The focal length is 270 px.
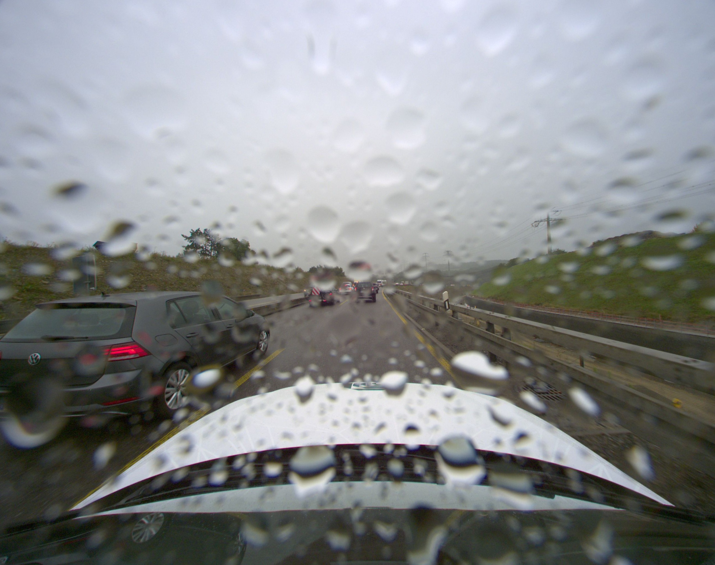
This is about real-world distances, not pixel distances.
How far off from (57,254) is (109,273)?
3.71 m

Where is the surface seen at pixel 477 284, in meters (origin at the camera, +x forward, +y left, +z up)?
(6.07, -2.60, -0.09)

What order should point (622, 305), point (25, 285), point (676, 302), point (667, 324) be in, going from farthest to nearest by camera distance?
point (622, 305) → point (676, 302) → point (667, 324) → point (25, 285)

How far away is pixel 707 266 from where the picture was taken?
1786 inches

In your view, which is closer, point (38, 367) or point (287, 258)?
point (38, 367)

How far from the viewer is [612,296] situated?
5685cm

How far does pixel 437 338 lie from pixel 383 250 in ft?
83.2

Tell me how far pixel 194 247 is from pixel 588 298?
319 feet

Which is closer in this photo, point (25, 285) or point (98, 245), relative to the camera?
point (25, 285)

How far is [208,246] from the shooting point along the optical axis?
234 ft

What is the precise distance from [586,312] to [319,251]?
66.3 meters

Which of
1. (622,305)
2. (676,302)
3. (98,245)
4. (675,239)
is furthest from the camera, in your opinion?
(675,239)

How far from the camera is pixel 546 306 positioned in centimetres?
6909

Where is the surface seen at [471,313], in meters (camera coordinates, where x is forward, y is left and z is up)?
(5.49, -2.24, -0.65)

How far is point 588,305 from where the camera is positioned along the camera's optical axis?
196ft

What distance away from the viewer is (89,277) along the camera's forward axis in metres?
15.0

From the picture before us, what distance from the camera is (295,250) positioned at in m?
16.8

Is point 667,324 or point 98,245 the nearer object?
point 98,245

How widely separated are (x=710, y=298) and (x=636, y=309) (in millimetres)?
9255

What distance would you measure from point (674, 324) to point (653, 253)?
36.7 metres

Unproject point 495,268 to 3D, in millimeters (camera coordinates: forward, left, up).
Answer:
(6425, -3192, 297)

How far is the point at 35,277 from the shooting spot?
56.3 ft

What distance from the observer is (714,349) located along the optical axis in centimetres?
3233
